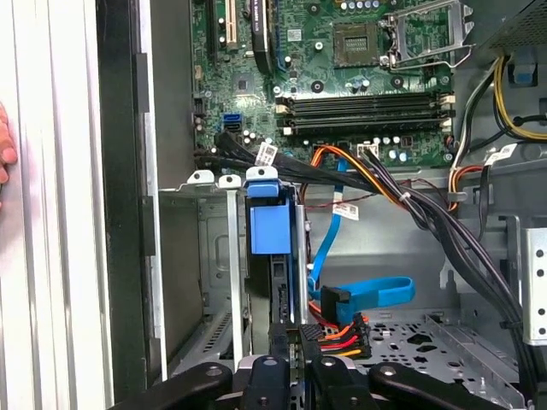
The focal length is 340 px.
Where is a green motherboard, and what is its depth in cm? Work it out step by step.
Position in the image: (329, 43)
Edges: (194, 83), (451, 83)
Size in the image = 451 - 194 = 257 px
Real size ≈ 24.5 cm
Depth = focal length · real size / size in the image = 340 · 24.5 / 257 = 32.4 cm
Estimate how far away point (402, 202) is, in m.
0.263
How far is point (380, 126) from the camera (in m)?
0.301
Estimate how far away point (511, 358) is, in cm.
24.4
